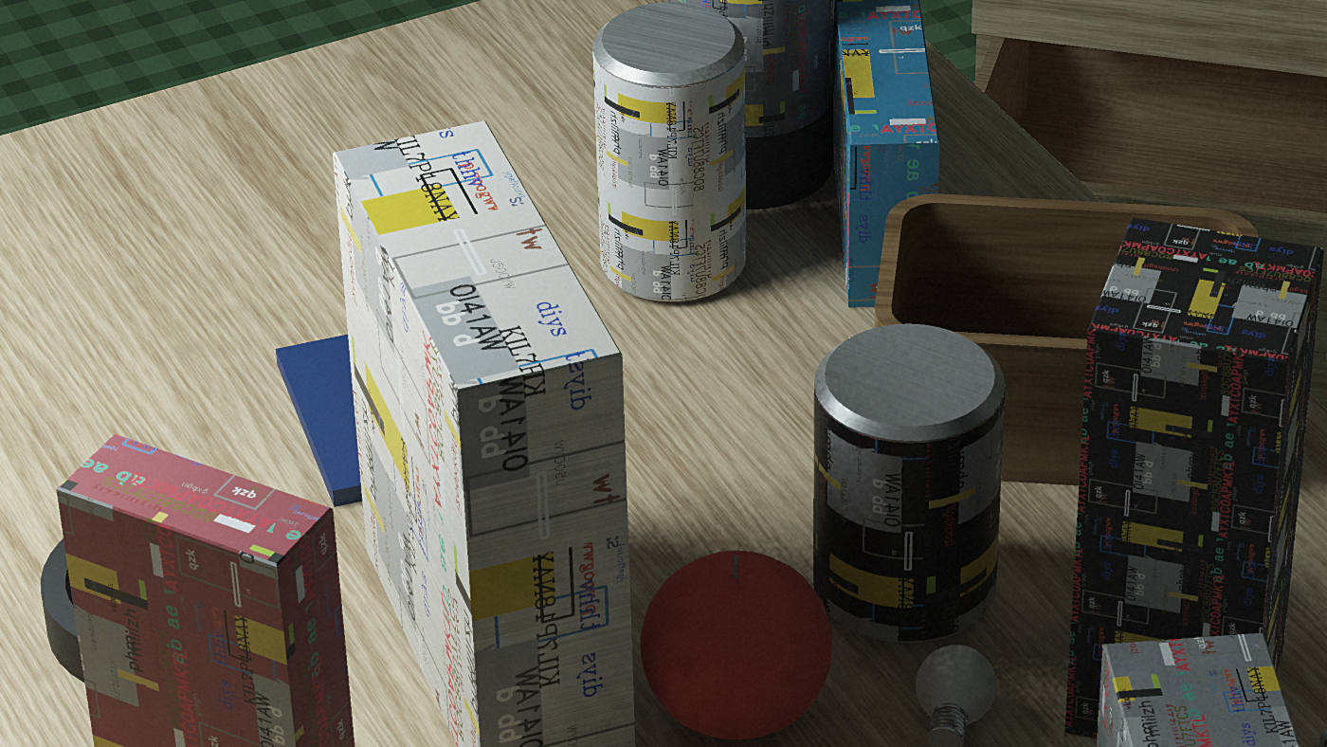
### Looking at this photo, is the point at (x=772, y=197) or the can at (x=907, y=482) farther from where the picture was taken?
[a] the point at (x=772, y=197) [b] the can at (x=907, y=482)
[a] the point at (x=772, y=197)

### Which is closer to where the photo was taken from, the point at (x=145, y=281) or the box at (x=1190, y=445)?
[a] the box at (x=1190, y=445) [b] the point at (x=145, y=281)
[a] the box at (x=1190, y=445)

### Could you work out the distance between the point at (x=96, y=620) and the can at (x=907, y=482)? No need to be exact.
0.3 m

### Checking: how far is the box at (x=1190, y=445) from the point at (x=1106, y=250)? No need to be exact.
0.3 m

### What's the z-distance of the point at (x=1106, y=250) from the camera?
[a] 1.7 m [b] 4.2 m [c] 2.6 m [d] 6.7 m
[a] 1.7 m

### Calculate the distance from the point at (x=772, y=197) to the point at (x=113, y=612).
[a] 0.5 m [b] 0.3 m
[a] 0.5 m

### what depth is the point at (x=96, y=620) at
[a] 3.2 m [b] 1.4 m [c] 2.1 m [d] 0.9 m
[b] 1.4 m

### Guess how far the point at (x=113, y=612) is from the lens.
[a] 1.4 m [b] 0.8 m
[a] 1.4 m

